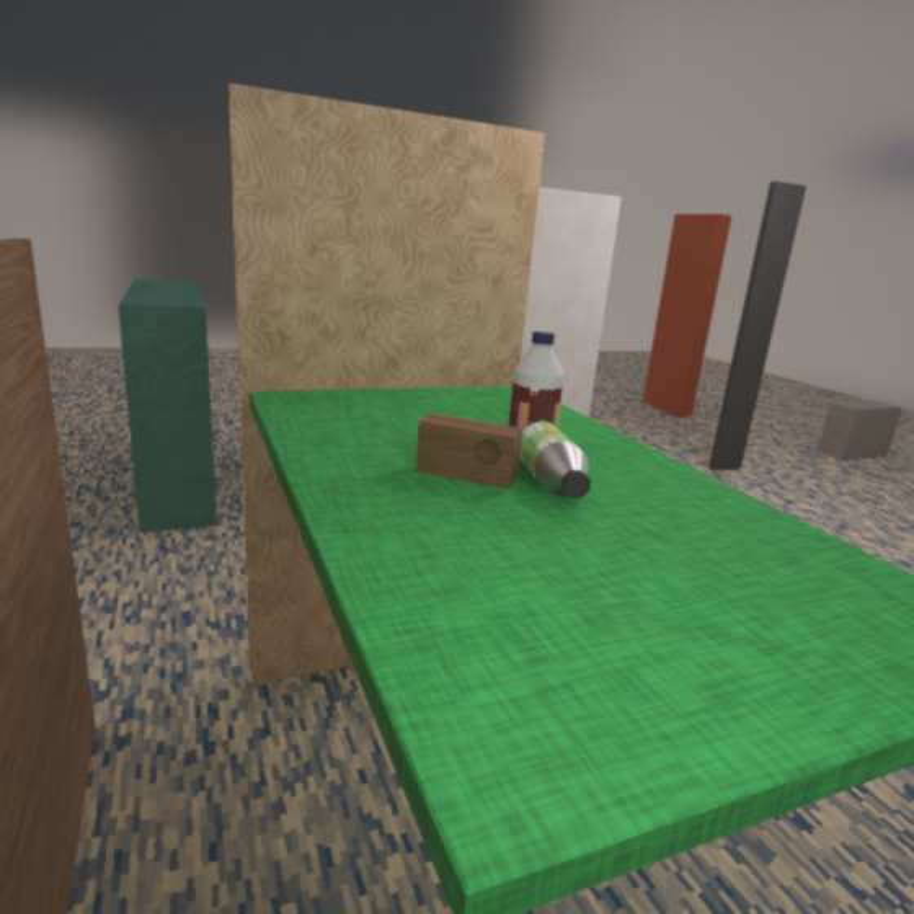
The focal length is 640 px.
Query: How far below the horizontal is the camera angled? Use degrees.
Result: 19
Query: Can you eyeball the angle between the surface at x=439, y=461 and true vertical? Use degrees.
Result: 0
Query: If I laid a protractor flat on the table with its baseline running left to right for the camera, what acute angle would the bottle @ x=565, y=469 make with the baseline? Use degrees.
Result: 80
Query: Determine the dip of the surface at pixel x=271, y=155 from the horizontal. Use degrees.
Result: 90
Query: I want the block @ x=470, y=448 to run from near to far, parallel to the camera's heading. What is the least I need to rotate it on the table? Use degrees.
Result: 73
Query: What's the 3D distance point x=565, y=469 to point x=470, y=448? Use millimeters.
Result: 117
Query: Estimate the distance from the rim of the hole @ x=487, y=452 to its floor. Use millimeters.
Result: 13
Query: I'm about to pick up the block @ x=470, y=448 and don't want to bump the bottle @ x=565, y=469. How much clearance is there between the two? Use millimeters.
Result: 7
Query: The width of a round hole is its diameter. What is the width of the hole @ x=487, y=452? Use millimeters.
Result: 33
